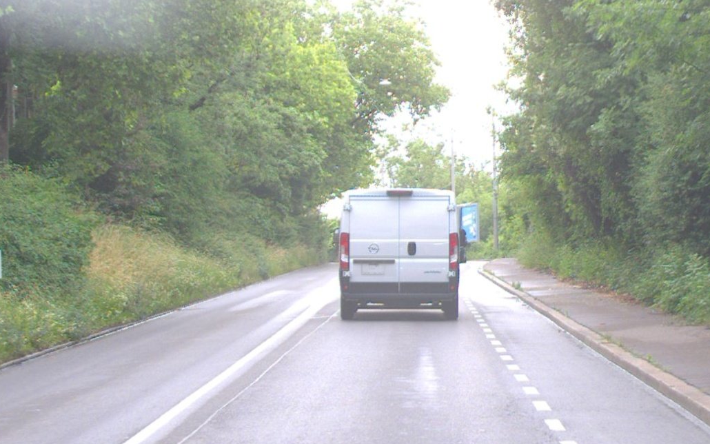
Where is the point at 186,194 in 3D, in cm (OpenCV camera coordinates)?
(-505, -81, 7089)

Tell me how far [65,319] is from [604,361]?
10296 mm

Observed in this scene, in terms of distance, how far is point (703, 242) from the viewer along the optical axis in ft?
133

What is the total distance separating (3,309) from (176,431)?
14182 millimetres

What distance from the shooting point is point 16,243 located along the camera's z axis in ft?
121

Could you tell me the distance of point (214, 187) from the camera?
2869 inches

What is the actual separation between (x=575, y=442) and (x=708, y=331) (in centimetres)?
1354

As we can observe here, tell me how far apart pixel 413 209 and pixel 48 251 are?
6006 millimetres

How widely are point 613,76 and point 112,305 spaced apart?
10945 millimetres

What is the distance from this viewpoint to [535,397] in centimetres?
2113

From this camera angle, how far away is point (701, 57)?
35225 millimetres

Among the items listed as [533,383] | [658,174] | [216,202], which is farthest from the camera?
[216,202]

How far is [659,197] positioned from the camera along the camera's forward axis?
48.3 m

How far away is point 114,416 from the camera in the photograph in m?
20.3

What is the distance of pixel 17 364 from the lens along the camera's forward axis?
29.7m

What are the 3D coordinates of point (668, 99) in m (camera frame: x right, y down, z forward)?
(5.78, -2.23, 43.29)

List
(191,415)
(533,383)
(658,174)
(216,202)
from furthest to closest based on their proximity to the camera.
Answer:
(216,202) → (658,174) → (533,383) → (191,415)

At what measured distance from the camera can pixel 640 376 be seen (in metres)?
24.3

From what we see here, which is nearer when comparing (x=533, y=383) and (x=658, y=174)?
(x=533, y=383)

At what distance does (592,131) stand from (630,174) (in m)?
1.19

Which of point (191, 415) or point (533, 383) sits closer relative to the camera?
point (191, 415)

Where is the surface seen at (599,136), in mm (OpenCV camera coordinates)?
(5003, -1725, 48200)
